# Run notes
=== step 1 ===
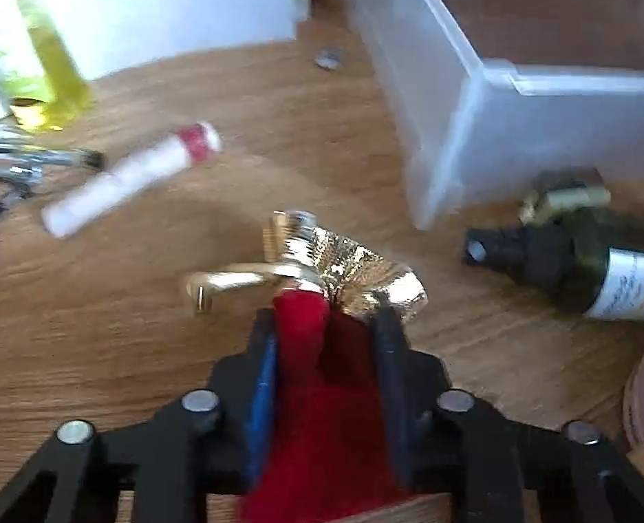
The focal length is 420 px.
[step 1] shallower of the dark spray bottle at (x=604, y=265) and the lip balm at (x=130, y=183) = the dark spray bottle
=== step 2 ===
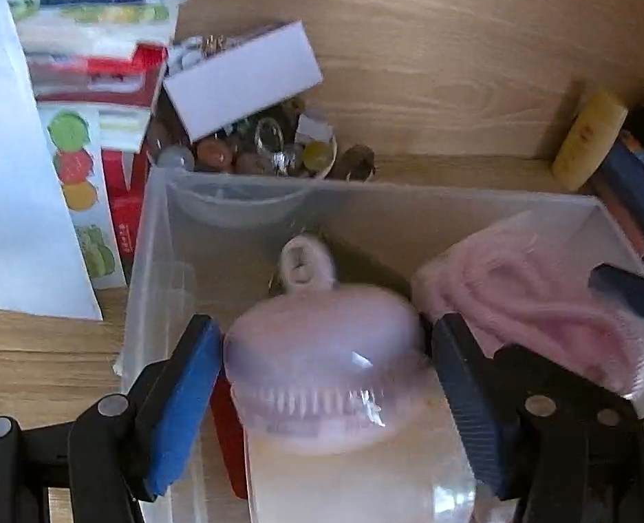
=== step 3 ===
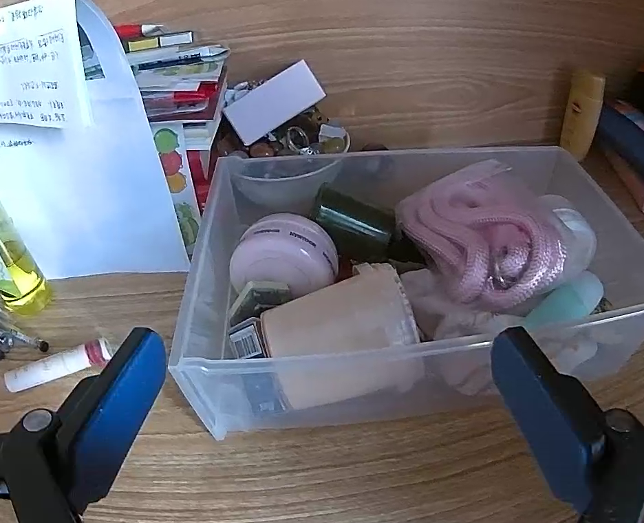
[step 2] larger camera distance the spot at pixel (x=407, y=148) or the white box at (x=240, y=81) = the spot at pixel (x=407, y=148)
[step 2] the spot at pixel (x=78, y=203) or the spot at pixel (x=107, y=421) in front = the spot at pixel (x=107, y=421)
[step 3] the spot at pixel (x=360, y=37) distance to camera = 33.0cm
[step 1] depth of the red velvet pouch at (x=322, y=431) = 10.1cm
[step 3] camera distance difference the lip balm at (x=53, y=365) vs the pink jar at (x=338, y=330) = 3.9cm
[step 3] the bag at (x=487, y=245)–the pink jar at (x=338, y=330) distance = 8.7cm
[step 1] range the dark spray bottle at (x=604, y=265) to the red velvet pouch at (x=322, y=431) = 9.8cm
